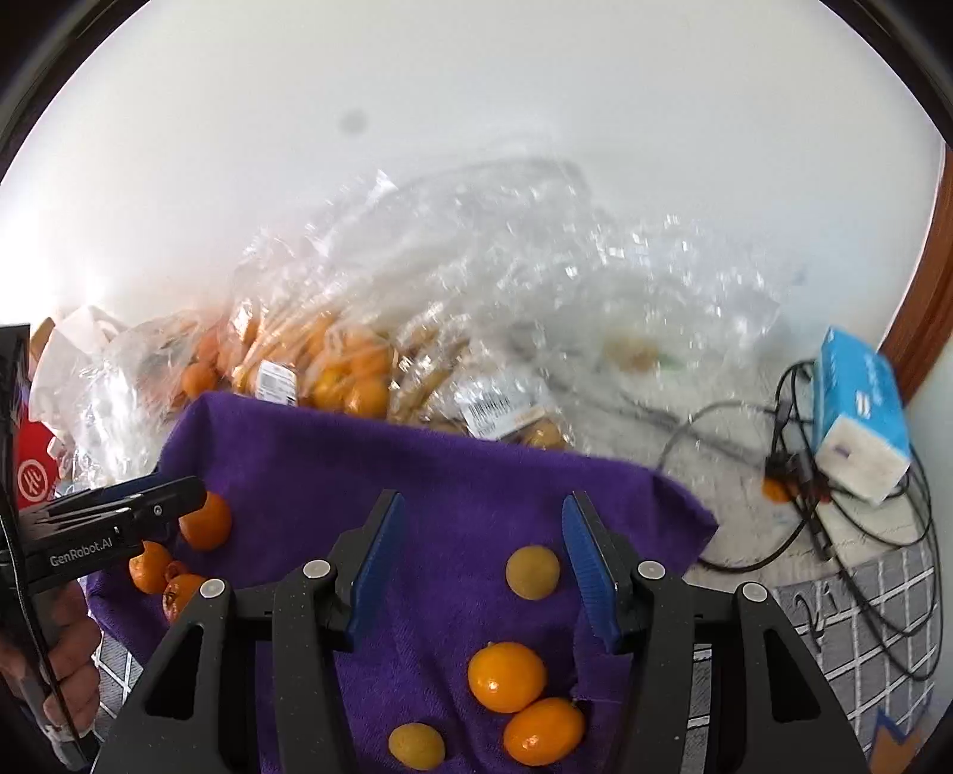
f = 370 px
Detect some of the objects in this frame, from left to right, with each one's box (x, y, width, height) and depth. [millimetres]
- purple cloth: [88, 394, 628, 380]; 223 mm
- orange fruit: [181, 361, 37, 40]; 273 mm
- orange fruit: [194, 328, 25, 36]; 284 mm
- orange fruit: [310, 366, 42, 45]; 245 mm
- orange fruit: [344, 377, 46, 42]; 247 mm
- orange fruit: [349, 344, 44, 33]; 264 mm
- orange fruit: [468, 642, 79, 72]; 120 mm
- brown round fruit: [506, 545, 54, 56]; 158 mm

